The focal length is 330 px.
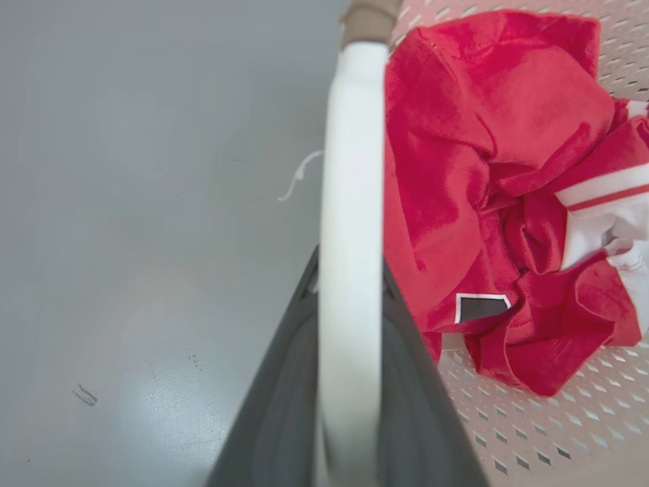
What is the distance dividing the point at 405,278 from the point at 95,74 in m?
0.31

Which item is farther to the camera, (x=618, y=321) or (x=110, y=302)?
(x=110, y=302)

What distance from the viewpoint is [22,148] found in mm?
264

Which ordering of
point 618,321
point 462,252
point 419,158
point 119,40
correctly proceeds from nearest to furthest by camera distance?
point 419,158
point 462,252
point 618,321
point 119,40

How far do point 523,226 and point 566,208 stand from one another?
0.89 inches

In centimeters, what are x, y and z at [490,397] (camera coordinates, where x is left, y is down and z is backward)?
(-9.8, 9.1, -19.3)

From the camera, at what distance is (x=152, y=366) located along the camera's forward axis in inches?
12.22

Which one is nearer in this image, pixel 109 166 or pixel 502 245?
pixel 502 245

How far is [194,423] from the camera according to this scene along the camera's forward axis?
1.069 ft

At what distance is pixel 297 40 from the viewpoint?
304mm

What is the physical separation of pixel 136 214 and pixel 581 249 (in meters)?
0.33

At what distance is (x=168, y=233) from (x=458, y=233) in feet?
0.83

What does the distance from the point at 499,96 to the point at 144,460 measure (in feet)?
1.34

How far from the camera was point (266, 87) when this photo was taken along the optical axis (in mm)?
303

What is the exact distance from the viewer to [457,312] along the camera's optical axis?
0.587 feet

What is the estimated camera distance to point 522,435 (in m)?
0.17

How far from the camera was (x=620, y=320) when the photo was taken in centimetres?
18.6

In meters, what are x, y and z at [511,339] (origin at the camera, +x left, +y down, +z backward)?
(-0.110, 0.057, -0.192)

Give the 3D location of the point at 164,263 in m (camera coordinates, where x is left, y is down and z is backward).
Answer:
(0.144, 0.018, -0.301)

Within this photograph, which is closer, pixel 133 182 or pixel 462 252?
pixel 462 252

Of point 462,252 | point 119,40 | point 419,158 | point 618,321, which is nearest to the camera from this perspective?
point 419,158

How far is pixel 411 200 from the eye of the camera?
0.425 feet

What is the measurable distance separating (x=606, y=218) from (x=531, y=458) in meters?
0.13
